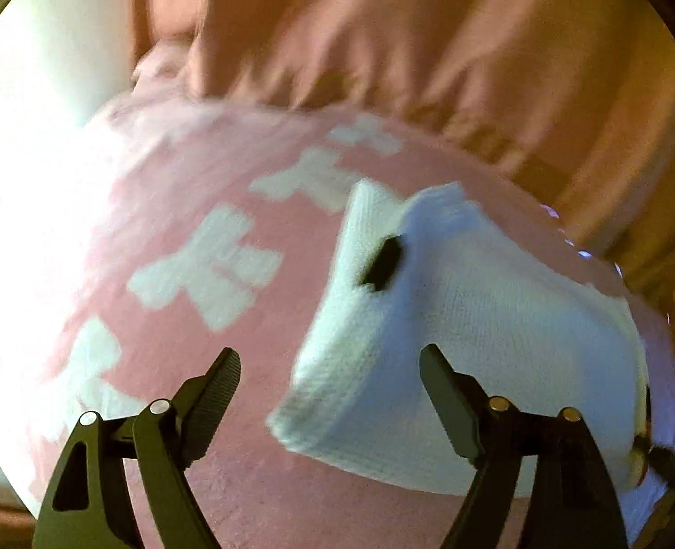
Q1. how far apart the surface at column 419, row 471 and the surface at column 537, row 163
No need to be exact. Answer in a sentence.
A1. That's roughly 0.43 m.

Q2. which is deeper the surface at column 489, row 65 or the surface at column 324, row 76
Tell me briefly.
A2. the surface at column 324, row 76

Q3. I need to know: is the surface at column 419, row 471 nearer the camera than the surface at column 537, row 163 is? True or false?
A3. true

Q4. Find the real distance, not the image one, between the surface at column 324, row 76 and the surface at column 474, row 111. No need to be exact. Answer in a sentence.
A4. The distance is about 0.21 m.

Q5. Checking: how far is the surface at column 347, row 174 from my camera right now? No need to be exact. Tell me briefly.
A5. Somewhere near 0.30 m.

